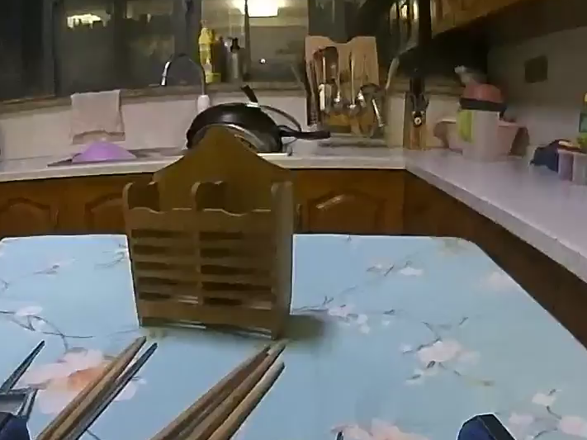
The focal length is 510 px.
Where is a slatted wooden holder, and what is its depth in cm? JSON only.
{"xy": [210, 229], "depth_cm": 44.2}
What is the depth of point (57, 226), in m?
1.59
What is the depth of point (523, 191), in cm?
87.6
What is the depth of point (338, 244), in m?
0.73
